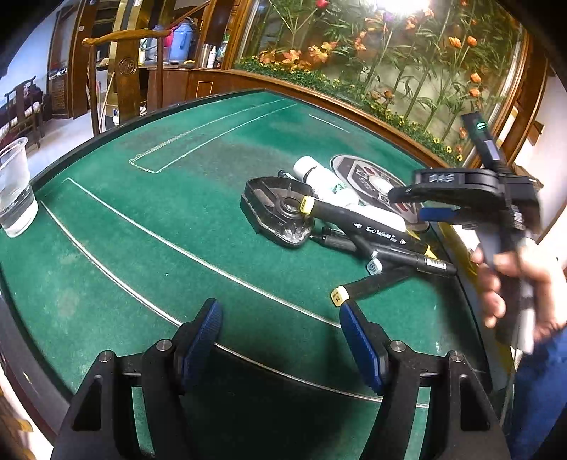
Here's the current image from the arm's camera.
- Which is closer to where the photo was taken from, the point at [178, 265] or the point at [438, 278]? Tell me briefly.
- Pretty sure it's the point at [178, 265].
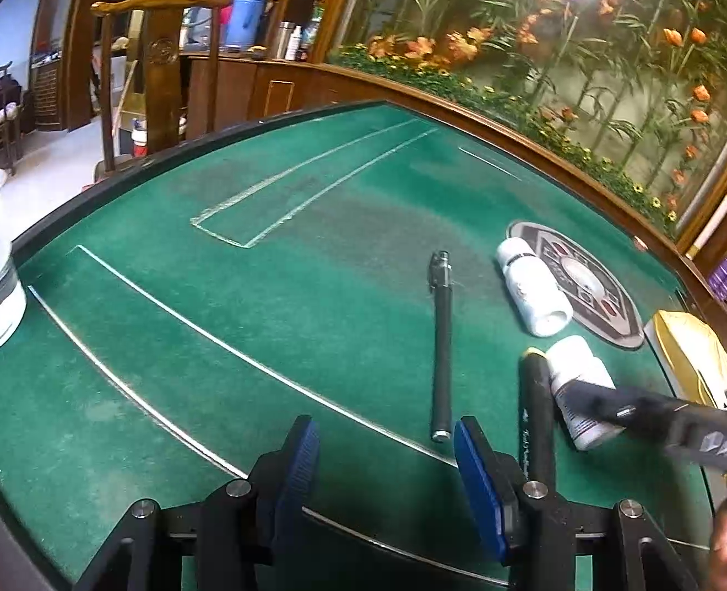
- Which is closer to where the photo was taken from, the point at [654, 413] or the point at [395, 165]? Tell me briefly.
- Pretty sure it's the point at [654, 413].
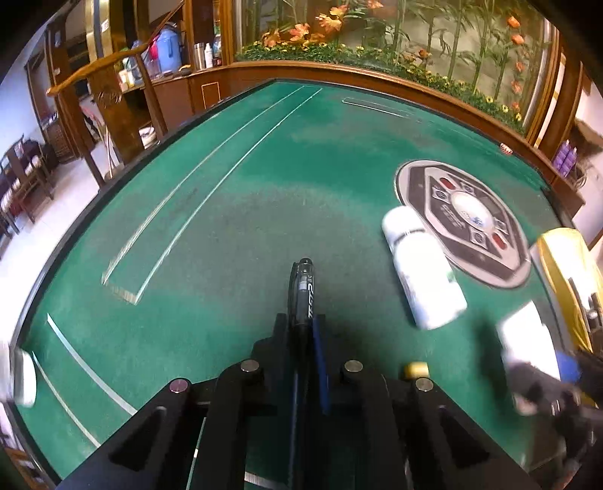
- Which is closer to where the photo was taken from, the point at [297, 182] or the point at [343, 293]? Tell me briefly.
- Pretty sure it's the point at [343, 293].
